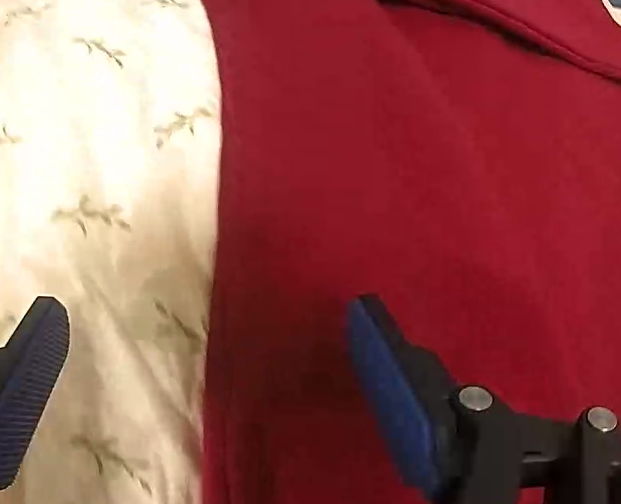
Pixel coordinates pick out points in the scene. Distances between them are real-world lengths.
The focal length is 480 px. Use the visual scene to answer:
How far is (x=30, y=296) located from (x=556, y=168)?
23.1cm

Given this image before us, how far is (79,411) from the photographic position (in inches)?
4.46

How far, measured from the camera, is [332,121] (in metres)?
0.169

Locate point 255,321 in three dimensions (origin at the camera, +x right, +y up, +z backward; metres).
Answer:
(-0.015, -0.020, -0.135)

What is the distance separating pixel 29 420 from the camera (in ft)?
0.256

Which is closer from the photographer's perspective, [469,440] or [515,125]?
[469,440]

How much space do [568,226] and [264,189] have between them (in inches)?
5.75

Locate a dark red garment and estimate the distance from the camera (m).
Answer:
(448,168), 0.177 m

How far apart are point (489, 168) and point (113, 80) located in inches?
6.26

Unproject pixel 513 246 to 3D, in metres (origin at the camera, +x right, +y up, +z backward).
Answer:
(0.080, 0.000, -0.175)

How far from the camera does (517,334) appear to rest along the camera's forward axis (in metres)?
0.160

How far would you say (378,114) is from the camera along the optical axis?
0.177 m

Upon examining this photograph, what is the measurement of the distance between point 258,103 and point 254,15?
5.0 centimetres

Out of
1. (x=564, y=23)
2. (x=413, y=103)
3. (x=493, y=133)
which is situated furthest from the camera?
(x=564, y=23)

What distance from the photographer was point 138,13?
0.572 feet

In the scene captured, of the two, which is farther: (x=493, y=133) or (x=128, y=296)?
(x=493, y=133)

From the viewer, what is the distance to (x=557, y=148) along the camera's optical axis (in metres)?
0.222

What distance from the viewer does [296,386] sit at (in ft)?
0.429

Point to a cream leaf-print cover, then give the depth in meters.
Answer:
[84,168], 0.139 meters
